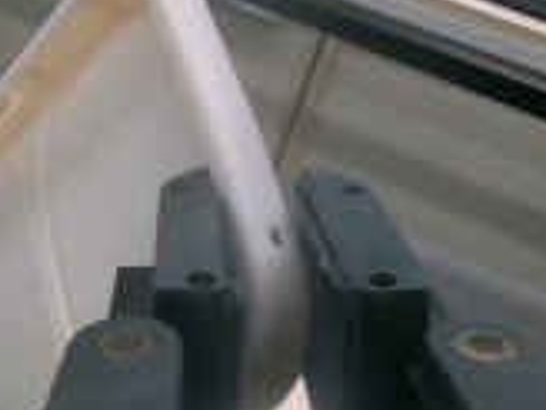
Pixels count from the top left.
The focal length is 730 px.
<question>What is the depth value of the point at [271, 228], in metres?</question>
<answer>Roughly 0.097 metres from the viewpoint.</answer>
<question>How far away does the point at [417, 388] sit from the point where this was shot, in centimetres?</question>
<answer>Around 7.8 centimetres.</answer>
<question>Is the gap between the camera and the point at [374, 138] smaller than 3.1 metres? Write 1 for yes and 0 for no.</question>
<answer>1</answer>
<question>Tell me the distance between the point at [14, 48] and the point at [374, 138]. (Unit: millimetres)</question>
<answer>Best guess: 855 millimetres.</answer>
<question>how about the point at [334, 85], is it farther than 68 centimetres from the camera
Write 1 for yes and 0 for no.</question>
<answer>1</answer>
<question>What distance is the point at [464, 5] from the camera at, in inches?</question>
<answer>About 53.0 inches.</answer>
